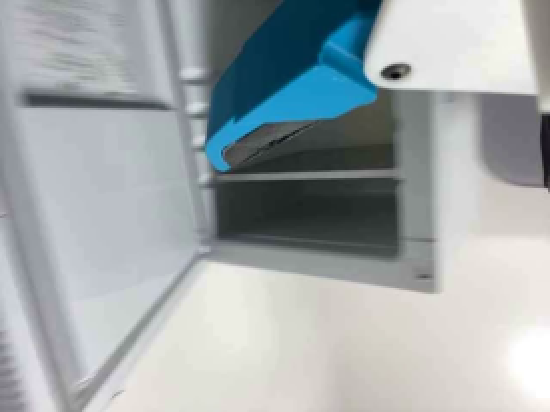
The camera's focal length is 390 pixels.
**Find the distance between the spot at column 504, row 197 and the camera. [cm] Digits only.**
54.9

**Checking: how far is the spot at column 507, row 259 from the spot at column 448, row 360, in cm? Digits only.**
21.2

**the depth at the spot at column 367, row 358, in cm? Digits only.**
75.0

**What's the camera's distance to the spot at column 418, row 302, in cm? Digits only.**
67.6

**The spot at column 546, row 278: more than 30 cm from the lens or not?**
yep

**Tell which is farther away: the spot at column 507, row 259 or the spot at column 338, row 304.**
spot at column 338, row 304

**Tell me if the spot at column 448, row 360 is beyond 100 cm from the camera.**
nope

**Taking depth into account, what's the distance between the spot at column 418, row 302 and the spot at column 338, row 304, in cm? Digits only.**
14.8

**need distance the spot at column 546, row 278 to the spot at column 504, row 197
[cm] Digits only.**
15.1

